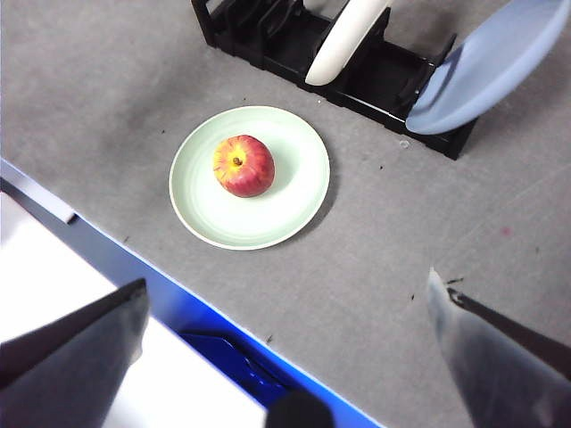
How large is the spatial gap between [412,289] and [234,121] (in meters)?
0.30

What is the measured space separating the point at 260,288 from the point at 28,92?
0.47m

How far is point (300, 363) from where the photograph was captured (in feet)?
1.40

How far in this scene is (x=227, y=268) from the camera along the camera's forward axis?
18.58 inches

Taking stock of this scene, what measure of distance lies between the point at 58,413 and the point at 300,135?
1.514 ft

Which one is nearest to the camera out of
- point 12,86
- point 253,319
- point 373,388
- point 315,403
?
point 315,403

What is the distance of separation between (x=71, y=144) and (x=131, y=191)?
123mm

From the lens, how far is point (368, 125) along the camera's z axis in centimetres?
53.0

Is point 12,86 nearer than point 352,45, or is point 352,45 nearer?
point 352,45

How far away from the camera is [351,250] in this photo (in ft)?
1.53

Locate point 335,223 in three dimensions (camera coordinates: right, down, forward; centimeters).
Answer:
(5.2, 1.3, 48.2)

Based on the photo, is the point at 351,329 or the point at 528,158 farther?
the point at 528,158

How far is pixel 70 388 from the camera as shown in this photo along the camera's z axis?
3.50 inches

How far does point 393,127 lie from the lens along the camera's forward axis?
0.52 m

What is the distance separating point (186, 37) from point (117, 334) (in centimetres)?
60.4

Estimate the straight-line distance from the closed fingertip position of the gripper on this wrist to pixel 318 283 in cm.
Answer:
32.8

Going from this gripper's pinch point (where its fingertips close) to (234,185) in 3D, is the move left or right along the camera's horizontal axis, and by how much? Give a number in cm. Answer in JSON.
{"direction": "left", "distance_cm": 6.5}

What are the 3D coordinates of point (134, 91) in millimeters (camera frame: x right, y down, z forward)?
(-230, -176, 586)

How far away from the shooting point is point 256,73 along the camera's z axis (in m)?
0.58

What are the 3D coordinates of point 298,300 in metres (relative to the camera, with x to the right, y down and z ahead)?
(0.006, 0.099, 0.451)

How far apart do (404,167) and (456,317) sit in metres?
0.41

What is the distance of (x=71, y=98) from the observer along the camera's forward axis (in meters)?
0.59

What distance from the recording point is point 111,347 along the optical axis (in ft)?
0.34

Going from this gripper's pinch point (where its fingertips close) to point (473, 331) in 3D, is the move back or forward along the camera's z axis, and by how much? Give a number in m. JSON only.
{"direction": "back", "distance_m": 0.027}

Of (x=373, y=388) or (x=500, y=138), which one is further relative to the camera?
(x=500, y=138)

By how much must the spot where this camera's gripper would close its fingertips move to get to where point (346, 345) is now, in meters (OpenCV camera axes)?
(0.057, 0.115, 0.294)

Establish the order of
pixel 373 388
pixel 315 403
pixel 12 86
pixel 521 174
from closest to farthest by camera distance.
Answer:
pixel 315 403 → pixel 373 388 → pixel 521 174 → pixel 12 86
